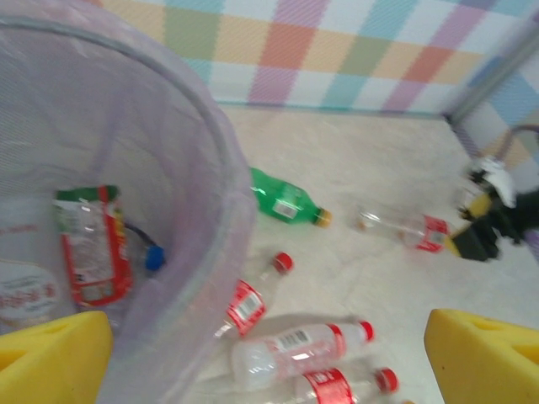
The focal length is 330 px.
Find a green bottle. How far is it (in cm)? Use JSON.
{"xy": [283, 201], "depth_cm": 50.4}
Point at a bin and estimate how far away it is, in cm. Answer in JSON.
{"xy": [102, 107], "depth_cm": 28.5}
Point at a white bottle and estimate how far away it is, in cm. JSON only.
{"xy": [422, 231], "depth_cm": 56.0}
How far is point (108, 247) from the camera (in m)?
0.338
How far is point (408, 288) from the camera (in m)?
0.556
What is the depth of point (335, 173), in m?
0.646
